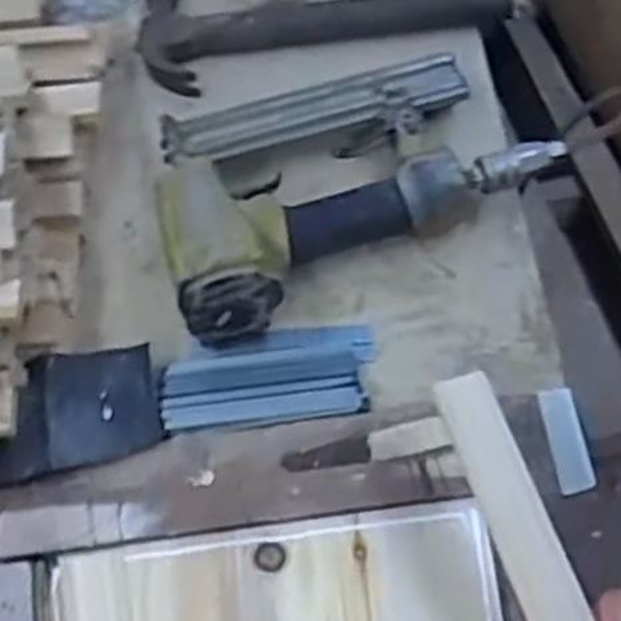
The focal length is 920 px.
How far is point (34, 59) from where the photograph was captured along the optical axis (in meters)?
0.649

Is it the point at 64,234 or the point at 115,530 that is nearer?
the point at 115,530

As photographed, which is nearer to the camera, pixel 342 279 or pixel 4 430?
pixel 4 430

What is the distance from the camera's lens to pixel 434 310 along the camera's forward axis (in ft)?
1.920

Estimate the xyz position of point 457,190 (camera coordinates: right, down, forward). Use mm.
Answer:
(91, -74, 574)

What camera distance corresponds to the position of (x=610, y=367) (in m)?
1.221

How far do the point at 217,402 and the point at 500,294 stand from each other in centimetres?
19.1

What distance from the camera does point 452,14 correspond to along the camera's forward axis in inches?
27.46

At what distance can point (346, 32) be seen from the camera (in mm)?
701

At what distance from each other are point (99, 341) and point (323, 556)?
19.8 centimetres

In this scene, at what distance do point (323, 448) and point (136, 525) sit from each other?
0.372 ft

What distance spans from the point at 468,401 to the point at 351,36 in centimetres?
36.0

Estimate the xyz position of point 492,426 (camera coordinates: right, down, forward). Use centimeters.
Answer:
(8.8, 5.7, 44.3)

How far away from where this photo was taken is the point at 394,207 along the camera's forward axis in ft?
1.883

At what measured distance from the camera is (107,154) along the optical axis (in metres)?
0.658

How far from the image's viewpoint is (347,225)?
572mm

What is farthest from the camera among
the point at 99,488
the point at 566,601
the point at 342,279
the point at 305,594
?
the point at 342,279

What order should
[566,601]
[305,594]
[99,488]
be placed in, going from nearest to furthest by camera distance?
[566,601] < [305,594] < [99,488]

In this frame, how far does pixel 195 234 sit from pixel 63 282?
3.62 inches

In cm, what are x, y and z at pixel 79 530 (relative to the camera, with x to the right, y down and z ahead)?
(-12.7, 12.1, 49.8)

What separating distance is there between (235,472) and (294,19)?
35.2 cm

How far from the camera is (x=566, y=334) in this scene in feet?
4.088

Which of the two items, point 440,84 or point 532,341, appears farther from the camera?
point 440,84
